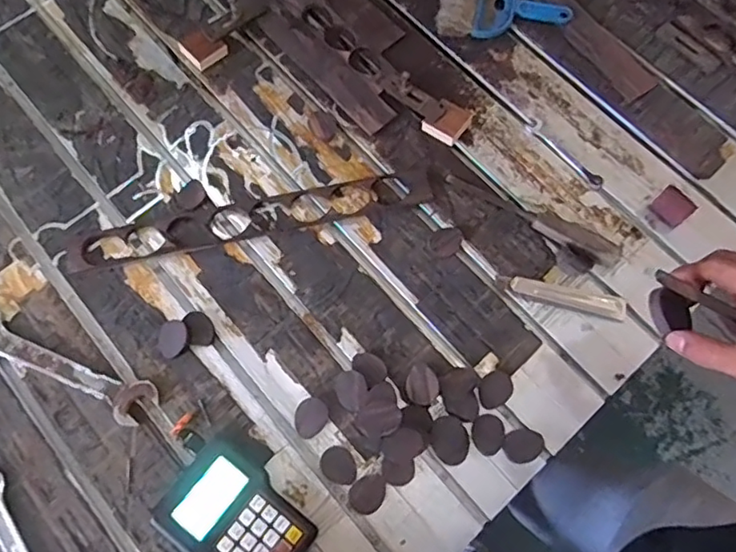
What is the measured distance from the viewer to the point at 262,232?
74.0 cm

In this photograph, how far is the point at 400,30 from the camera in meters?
0.830

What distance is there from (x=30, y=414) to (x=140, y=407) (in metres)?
0.126

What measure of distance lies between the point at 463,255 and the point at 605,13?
0.443 m

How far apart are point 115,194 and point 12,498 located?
36.9 centimetres

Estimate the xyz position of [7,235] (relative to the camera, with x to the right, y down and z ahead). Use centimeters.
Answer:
(-45.4, -5.2, 72.6)

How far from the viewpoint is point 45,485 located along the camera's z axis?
25.19 inches

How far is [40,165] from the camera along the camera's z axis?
0.761m

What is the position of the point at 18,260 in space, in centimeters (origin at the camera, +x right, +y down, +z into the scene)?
(-43.5, -2.0, 71.8)

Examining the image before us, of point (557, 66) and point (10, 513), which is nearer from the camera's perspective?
point (10, 513)

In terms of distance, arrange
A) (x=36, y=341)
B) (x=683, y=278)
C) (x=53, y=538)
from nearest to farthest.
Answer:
(x=683, y=278) < (x=53, y=538) < (x=36, y=341)

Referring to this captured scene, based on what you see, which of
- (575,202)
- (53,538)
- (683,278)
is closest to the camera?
(683,278)

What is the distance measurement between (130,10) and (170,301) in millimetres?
456

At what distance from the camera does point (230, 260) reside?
28.59 inches

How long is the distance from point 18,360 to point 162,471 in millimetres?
214

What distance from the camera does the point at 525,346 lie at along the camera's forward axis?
698 mm

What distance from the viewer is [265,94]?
799mm

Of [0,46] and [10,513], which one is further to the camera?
[0,46]

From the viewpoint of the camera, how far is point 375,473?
2.144ft

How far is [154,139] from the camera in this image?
776 millimetres

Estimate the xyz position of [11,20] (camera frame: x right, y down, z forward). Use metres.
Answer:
(-0.523, -0.376, 0.831)

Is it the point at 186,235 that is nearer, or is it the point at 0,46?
the point at 186,235

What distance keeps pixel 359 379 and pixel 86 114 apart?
52.0 cm
